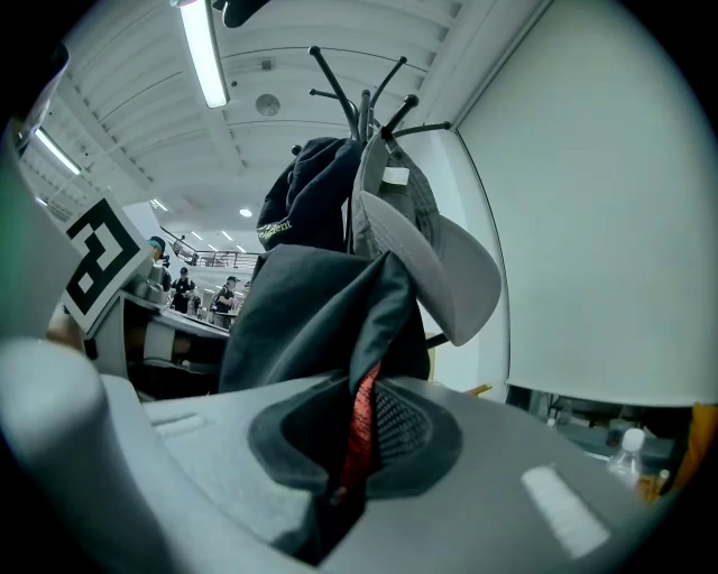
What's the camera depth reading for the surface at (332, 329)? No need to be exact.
10 cm
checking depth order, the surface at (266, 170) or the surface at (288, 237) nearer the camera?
the surface at (288, 237)
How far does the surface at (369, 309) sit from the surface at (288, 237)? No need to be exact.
13 cm
